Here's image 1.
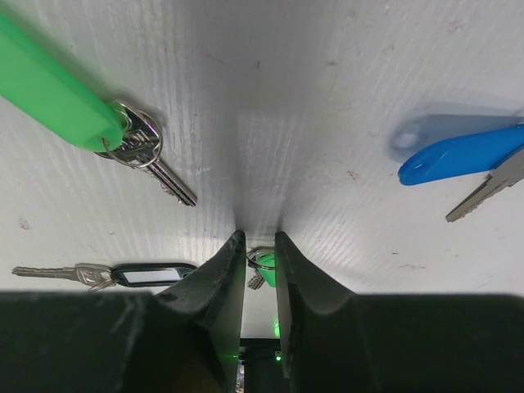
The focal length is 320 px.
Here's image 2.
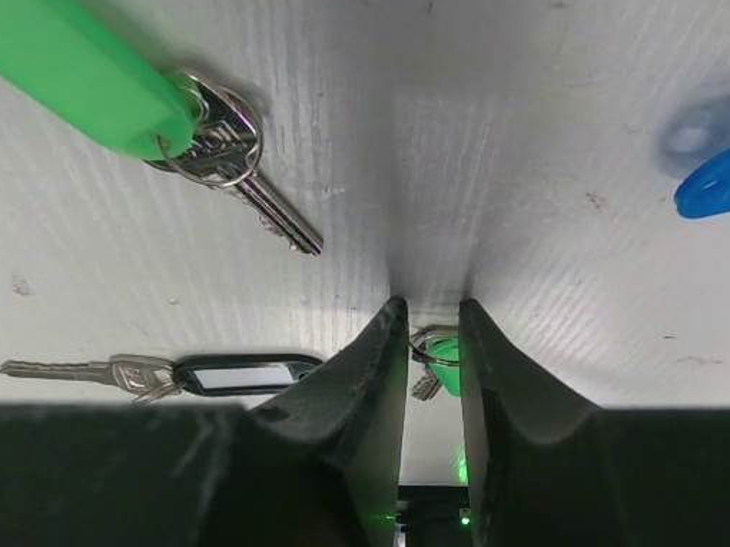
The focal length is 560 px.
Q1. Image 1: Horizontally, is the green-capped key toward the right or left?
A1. Left

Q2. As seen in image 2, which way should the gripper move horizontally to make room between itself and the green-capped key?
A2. Right

